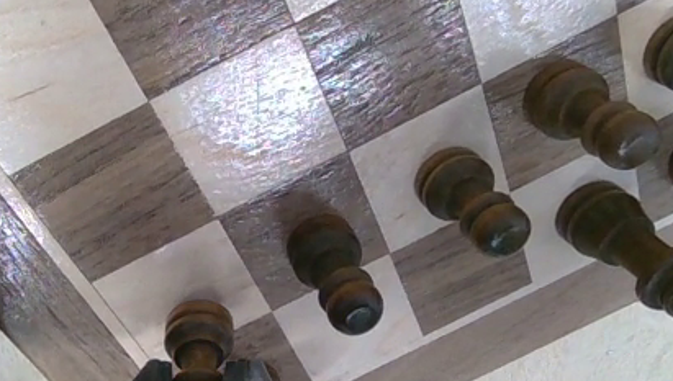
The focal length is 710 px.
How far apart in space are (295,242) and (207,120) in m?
0.03

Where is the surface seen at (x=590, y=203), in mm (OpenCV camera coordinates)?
(57, 3, 170)

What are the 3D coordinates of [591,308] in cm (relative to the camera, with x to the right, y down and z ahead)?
(6.8, 3.2, 19.7)

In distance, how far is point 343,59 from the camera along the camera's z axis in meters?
0.14

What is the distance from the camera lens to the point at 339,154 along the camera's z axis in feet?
0.49

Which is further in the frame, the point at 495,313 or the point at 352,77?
the point at 495,313

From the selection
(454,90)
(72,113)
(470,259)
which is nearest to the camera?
(72,113)

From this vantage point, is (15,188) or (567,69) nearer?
(15,188)

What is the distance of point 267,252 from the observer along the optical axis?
0.15 m

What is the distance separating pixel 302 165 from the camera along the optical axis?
148 millimetres

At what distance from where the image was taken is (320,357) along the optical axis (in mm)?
175

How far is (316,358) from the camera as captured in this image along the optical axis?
17.5cm

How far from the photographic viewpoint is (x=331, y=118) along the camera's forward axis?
0.14m

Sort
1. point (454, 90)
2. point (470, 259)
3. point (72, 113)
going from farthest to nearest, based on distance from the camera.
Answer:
point (470, 259), point (454, 90), point (72, 113)

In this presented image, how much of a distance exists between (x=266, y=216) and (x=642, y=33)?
87 millimetres

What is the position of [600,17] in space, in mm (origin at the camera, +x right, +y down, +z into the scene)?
(53, -35, 154)

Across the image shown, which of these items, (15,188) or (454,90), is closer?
(15,188)

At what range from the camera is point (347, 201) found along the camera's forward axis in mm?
156

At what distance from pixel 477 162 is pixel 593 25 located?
1.40 inches

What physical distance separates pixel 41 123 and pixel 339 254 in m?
0.07

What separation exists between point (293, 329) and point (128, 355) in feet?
0.13

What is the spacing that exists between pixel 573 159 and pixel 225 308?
0.285 feet

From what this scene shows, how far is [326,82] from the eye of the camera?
141 mm
